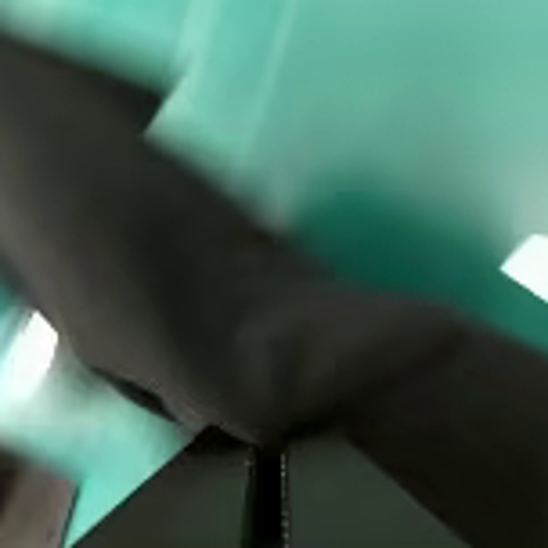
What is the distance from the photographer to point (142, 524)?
10.7 cm

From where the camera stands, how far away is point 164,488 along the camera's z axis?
11.9 centimetres

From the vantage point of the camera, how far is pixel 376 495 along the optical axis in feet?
0.38

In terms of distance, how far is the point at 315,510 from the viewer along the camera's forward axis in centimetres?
11.3

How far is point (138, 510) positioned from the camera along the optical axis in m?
0.11

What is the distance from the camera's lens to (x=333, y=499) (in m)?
0.12

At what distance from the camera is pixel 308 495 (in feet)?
0.39

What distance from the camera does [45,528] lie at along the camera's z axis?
2.291ft

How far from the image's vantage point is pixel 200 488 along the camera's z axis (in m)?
0.12
